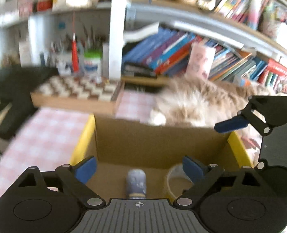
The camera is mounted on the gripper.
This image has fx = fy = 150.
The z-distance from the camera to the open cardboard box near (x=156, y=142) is 241 mm.
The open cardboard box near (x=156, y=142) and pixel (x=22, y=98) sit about 447 mm from each other.
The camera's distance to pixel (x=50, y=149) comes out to 287 mm.
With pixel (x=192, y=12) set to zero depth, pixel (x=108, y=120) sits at -181 mm.
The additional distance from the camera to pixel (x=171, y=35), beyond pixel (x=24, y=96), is 114 mm.
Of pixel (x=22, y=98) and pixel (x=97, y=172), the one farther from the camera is pixel (x=22, y=98).
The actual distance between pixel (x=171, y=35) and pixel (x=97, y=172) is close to 502 mm.
